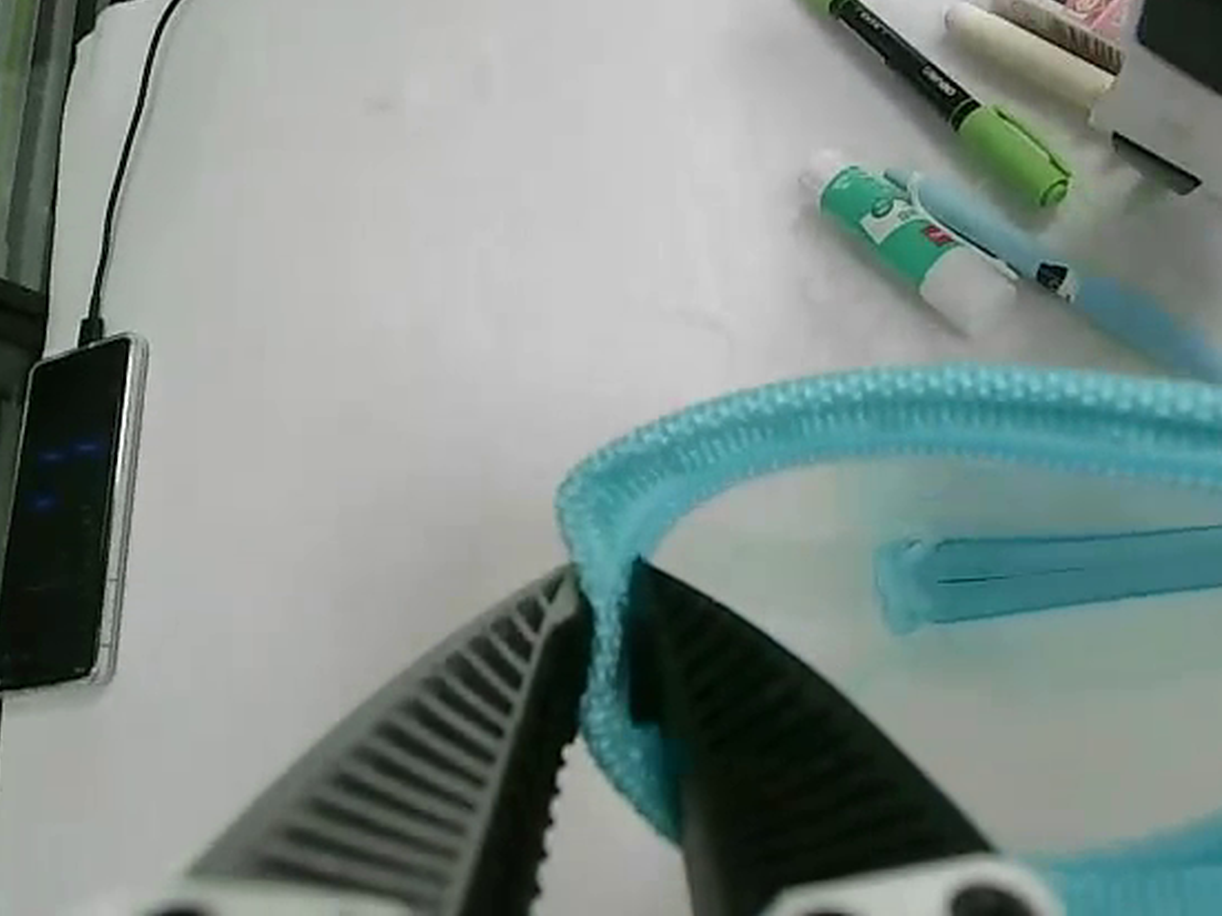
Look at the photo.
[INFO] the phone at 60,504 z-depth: 14 inches
